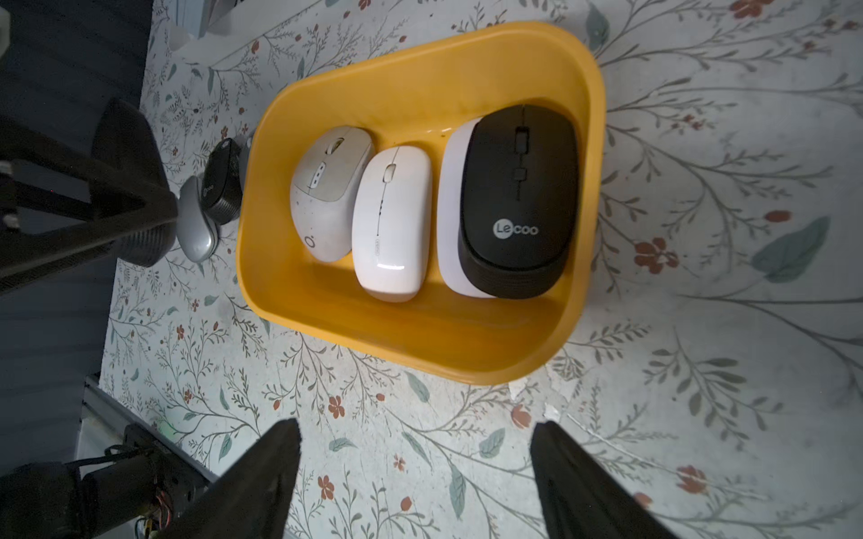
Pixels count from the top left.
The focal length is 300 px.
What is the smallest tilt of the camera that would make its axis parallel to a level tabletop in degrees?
63°
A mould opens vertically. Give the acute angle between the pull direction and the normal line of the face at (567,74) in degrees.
79°
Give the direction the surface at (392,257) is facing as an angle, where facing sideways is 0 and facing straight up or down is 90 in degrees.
78°
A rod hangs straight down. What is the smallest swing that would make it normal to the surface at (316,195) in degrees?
12°
